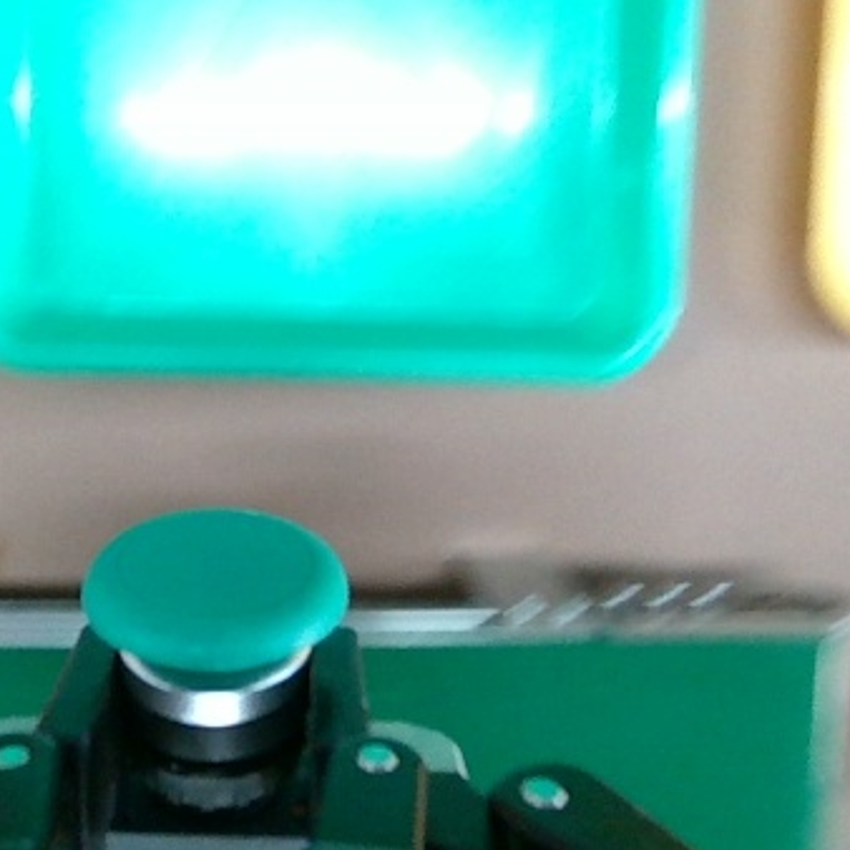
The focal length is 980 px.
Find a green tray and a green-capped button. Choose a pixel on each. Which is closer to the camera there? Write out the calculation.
Green tray: pixel (323, 3), depth ≈ 34.5 cm
Green-capped button: pixel (199, 592), depth ≈ 14.1 cm
Comparison: 14.1 < 34.5
Closer to the camera: green-capped button
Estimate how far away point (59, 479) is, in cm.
36.6
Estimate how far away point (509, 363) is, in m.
0.336
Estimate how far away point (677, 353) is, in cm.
36.1
